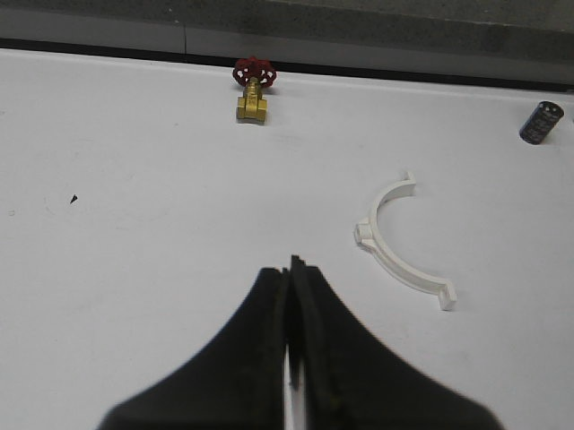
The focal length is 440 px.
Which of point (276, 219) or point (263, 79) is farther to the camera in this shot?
point (263, 79)

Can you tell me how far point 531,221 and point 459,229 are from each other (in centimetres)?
8.6

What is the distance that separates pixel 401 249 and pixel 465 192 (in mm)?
119

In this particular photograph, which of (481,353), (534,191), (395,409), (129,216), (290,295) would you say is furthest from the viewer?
(534,191)

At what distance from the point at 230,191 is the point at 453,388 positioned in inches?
10.34

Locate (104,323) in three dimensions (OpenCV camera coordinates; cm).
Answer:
(-14.3, 10.0, 34.5)

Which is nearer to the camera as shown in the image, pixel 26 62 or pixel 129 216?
pixel 129 216

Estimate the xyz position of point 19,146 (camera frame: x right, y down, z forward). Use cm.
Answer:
(-27.1, -4.9, 44.8)

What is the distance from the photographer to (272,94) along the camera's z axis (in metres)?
0.553

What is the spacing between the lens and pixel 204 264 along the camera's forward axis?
15.30 inches

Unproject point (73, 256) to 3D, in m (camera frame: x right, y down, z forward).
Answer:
(-0.182, 0.052, 0.378)

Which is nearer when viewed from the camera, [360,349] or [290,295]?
[360,349]

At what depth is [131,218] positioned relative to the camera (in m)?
0.410

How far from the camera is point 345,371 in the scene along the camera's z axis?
0.071 m

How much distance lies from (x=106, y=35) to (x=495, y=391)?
0.559 metres

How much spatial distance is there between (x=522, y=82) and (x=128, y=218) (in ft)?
1.833

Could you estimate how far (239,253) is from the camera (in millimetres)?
401

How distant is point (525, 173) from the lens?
0.520 meters

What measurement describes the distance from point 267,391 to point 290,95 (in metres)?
0.517

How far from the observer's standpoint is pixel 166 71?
0.556 m

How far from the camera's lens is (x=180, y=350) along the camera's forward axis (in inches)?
13.32

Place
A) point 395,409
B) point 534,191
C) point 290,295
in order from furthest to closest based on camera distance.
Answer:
point 534,191 > point 290,295 > point 395,409

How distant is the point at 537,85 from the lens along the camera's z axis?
0.633m
